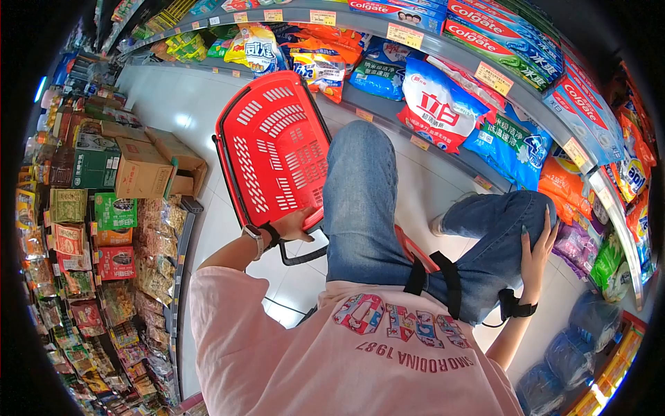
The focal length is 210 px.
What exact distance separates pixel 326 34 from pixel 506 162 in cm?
69.4

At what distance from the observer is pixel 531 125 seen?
36.2 cm

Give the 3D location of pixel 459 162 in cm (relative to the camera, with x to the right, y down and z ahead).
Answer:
(39.3, -17.3, 61.8)

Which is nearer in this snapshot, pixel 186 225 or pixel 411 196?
pixel 411 196

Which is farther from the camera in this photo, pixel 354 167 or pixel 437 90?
pixel 437 90

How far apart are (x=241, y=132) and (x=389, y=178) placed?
510mm

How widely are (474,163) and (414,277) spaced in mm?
464

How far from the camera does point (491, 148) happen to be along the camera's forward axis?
485 millimetres

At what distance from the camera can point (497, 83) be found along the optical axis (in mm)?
240

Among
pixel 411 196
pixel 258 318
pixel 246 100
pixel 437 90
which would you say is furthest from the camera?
pixel 411 196

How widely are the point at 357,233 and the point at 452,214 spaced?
1.304 ft

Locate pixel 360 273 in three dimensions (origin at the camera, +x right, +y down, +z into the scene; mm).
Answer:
(36, 112, 387)

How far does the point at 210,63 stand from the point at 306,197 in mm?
1021

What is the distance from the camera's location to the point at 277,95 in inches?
22.72

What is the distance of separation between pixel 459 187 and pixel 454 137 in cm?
23.6

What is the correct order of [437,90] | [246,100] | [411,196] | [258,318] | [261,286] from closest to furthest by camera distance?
1. [258,318]
2. [261,286]
3. [437,90]
4. [246,100]
5. [411,196]

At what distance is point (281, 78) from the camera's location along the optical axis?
19.42 inches

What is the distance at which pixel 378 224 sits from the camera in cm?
37.5

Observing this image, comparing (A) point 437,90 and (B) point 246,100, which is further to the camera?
(B) point 246,100

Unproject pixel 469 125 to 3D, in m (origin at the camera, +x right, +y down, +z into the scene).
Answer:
(0.335, -0.231, 0.449)

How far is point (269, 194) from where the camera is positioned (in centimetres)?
65.8

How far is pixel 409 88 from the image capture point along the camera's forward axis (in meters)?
0.495

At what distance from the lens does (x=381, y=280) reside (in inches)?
14.96
